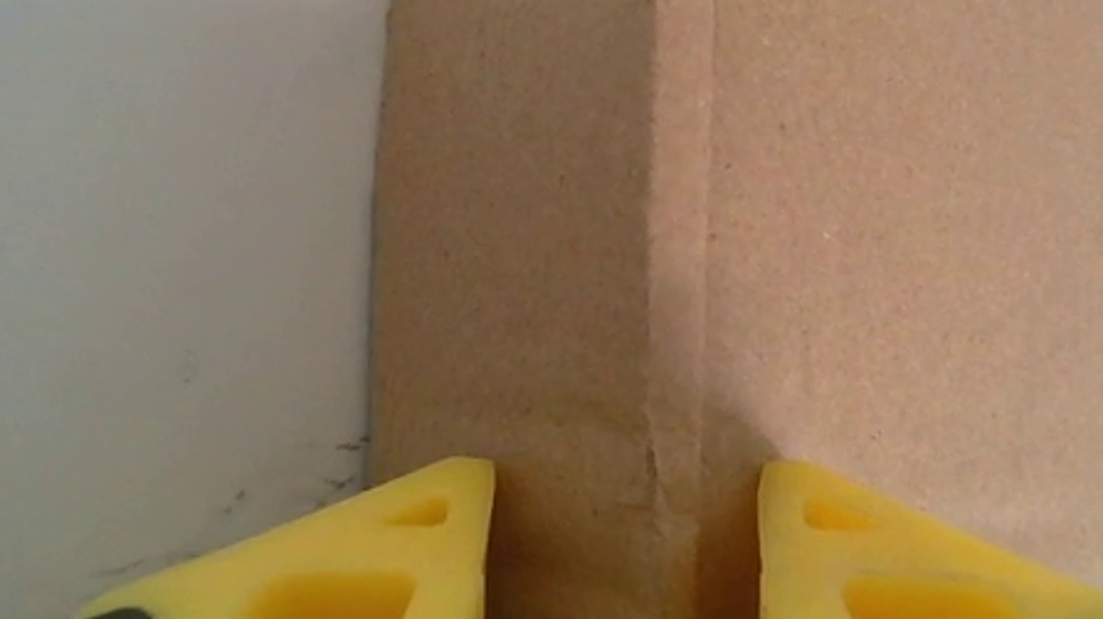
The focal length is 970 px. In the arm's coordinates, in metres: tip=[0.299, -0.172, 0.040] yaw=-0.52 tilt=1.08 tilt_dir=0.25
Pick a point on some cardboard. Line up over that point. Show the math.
Cardboard: pixel (790, 149)
Where the gripper would land: (391, 486)
Error right in the image ≈ 0.006 m
Error up in the image ≈ 0.037 m
Image right, in the arm's axes = (cos(yaw), sin(yaw)) = (cos(-0.52), sin(-0.52)) = (0.868, -0.497)
Image up, in the arm's axes = (-sin(yaw), cos(yaw)) = (0.497, 0.868)
Move = error right * image right + error up * image up = 0.006 * (0.868, -0.497) + 0.037 * (0.497, 0.868) = (0.024, 0.029) m
Target = tip + move = (0.299, -0.172) + (0.024, 0.029) = (0.323, -0.143) m
Distance to move = sqrt(0.024^2 + 0.029^2) = 0.038 m
Already lined up (within 0.02 m)? 0.038 >= 0.02, so no
